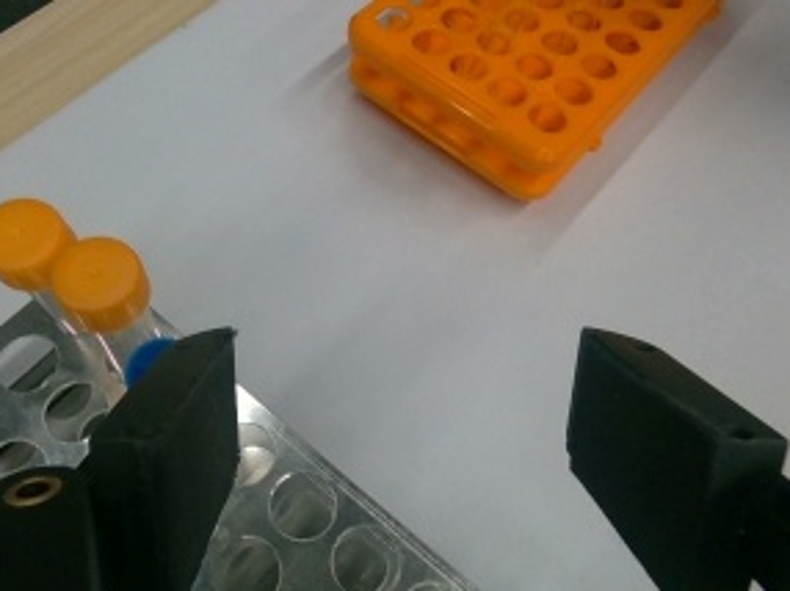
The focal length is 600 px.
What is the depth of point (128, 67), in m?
0.33
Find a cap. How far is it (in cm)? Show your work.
Position in the image: (23, 230)
Edges: (0, 280), (43, 203)
Apparent size = sqrt((43 - 0)^2 + (280 - 203)^2) = 88 px
True size ≈ 2.1 cm
Depth = focal length * true size / apparent size = 600 * 2.1 / 88 = 14.3 cm
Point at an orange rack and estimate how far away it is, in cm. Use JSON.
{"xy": [512, 75], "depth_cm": 27.5}
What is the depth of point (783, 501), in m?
0.07
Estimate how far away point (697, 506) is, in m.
0.07
